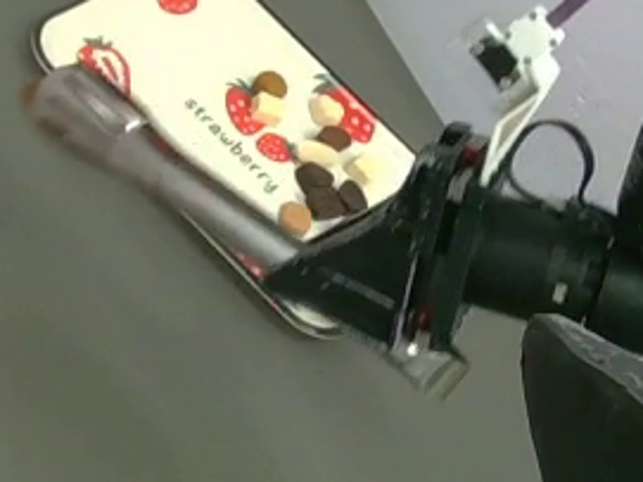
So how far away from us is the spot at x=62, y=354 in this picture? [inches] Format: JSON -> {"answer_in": 23.8}
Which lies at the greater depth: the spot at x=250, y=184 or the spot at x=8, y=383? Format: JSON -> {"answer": "spot at x=250, y=184"}
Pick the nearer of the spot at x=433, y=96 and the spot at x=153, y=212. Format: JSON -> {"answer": "spot at x=153, y=212"}
